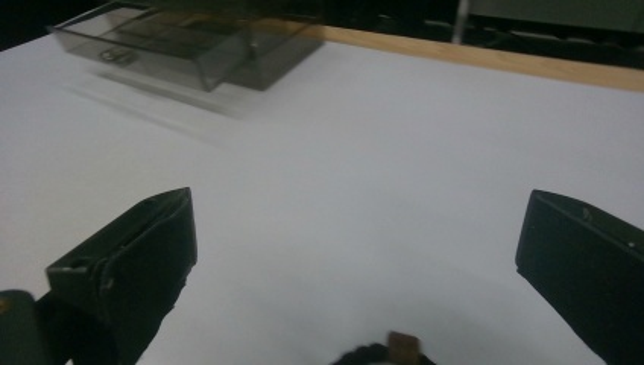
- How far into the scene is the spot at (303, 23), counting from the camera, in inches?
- Roughly 14 in.
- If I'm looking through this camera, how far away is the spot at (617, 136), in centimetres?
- Roughly 26 cm.
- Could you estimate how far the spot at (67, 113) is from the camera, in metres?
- About 0.34 m.
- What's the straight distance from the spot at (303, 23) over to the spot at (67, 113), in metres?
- Straight line: 0.27 m.
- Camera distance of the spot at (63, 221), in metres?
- 0.24 m, roughly.
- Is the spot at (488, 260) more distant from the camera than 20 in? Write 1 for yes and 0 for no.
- 0
